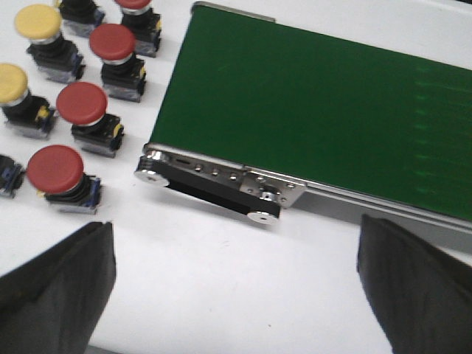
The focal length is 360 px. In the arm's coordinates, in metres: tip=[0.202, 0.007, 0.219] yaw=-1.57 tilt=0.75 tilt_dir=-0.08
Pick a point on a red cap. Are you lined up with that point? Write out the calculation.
Red cap: at (54, 169)
Going straight down, the gripper lands at: (207, 295)
Offset right in the picture ~ -0.118 m
Offset up in the picture ~ 0.079 m
Picture right, in the arm's axes = (cos(yaw), sin(yaw)) = (cos(-1.57), sin(-1.57)) = (0.001, -1.000)
Picture up, in the arm's axes = (-sin(yaw), cos(yaw)) = (1.000, 0.001)
Move = offset right * picture right + offset up * picture up = -0.118 * (0.001, -1.000) + 0.079 * (1.000, 0.001) = (0.079, 0.118) m
Target = tip + move = (0.202, 0.007) + (0.079, 0.118) = (0.281, 0.125) m
Length of the move = sqrt(0.079**2 + 0.118**2) = 0.142 m
Lined up (within 0.02 m)? 0.142 >= 0.02, so no
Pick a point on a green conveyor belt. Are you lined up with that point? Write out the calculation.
Green conveyor belt: at (310, 106)
Going straight down, the gripper lands at: (207, 295)
Offset right in the picture ~ 0.078 m
Offset up in the picture ~ 0.152 m
Picture right, in the arm's axes = (cos(yaw), sin(yaw)) = (cos(-1.57), sin(-1.57)) = (0.001, -1.000)
Picture up, in the arm's axes = (-sin(yaw), cos(yaw)) = (1.000, 0.001)
Move = offset right * picture right + offset up * picture up = 0.078 * (0.001, -1.000) + 0.152 * (1.000, 0.001) = (0.152, -0.078) m
Target = tip + move = (0.202, 0.007) + (0.152, -0.078) = (0.354, -0.071) m
Length of the move = sqrt(0.152**2 + (-0.078)**2) = 0.171 m
Lined up (within 0.02 m)? 0.171 >= 0.02, so no
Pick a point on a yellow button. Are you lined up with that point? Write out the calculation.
Yellow button: at (37, 21)
Going straight down, the gripper lands at: (207, 295)
Offset right in the picture ~ -0.158 m
Offset up in the picture ~ 0.212 m
Picture right, in the arm's axes = (cos(yaw), sin(yaw)) = (cos(-1.57), sin(-1.57)) = (0.001, -1.000)
Picture up, in the arm's axes = (-sin(yaw), cos(yaw)) = (1.000, 0.001)
Move = offset right * picture right + offset up * picture up = -0.158 * (0.001, -1.000) + 0.212 * (1.000, 0.001) = (0.212, 0.158) m
Target = tip + move = (0.202, 0.007) + (0.212, 0.158) = (0.414, 0.165) m
Length of the move = sqrt(0.212**2 + 0.158**2) = 0.264 m
Lined up (within 0.02 m)? 0.264 >= 0.02, so no
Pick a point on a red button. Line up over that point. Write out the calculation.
Red button: at (112, 40)
Going straight down, the gripper lands at: (207, 295)
Offset right in the picture ~ -0.094 m
Offset up in the picture ~ 0.199 m
Picture right, in the arm's axes = (cos(yaw), sin(yaw)) = (cos(-1.57), sin(-1.57)) = (0.001, -1.000)
Picture up, in the arm's axes = (-sin(yaw), cos(yaw)) = (1.000, 0.001)
Move = offset right * picture right + offset up * picture up = -0.094 * (0.001, -1.000) + 0.199 * (1.000, 0.001) = (0.199, 0.094) m
Target = tip + move = (0.202, 0.007) + (0.199, 0.094) = (0.401, 0.101) m
Length of the move = sqrt(0.199**2 + 0.094**2) = 0.220 m
Lined up before the move (within 0.02 m)? 0.220 >= 0.02, so no
